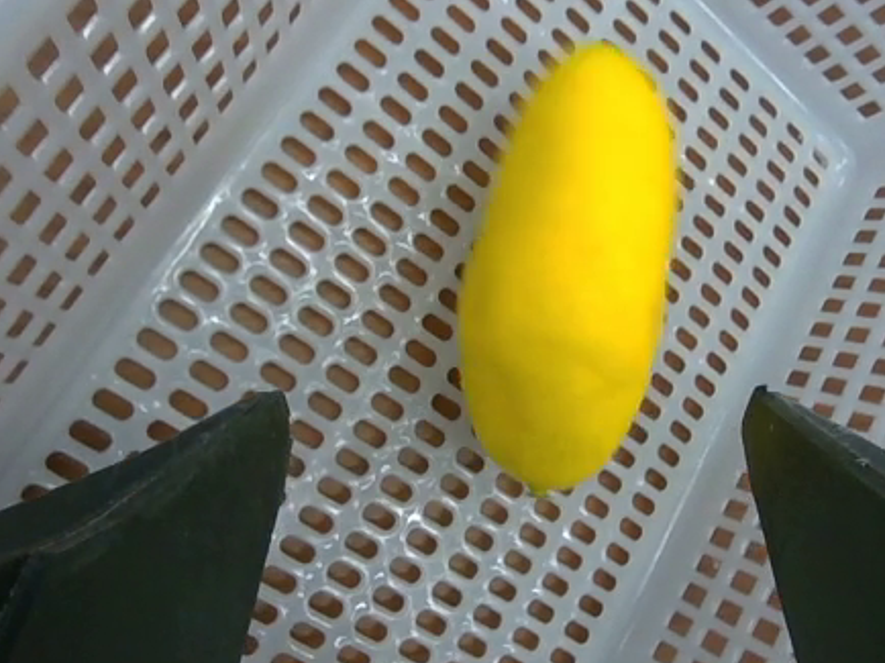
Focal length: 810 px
In this picture, how far from the camera is the basket at pixel column 875, row 96? Use cm. Leave out the unit. Answer: 30.5
Is it a move to the right to line the TCP up with the basket at pixel column 875, row 96? Answer: yep
